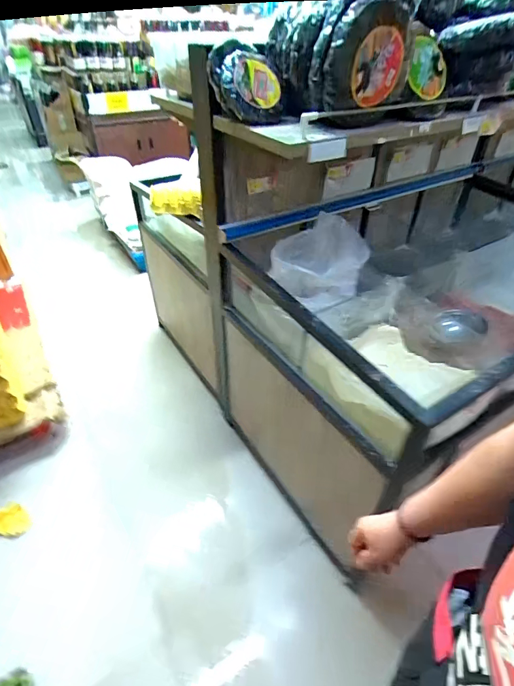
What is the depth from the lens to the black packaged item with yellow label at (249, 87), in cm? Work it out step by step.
Edge pixels: (245, 43), (245, 123)
Physical size across the line of sight ~ 17.0 cm
Size in pixels = 123 - 43 = 80 px
Focal length ~ 380 px
Depth = focal length * physical size / size in pixels = 380 * 17.0 / 80 = 80.8 cm
